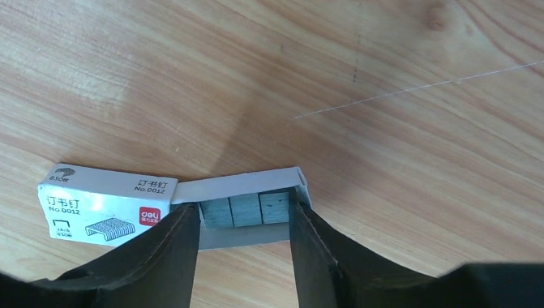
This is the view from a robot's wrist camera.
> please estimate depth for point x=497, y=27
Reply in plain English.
The camera is 4.7 inches from point x=497, y=27.
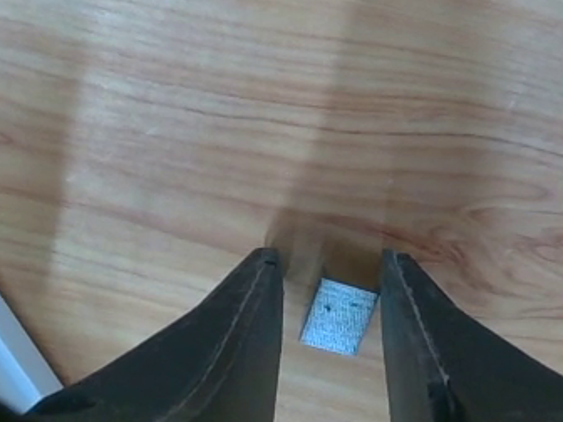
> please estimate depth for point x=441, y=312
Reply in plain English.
The camera is 4.1 inches from point x=441, y=312.
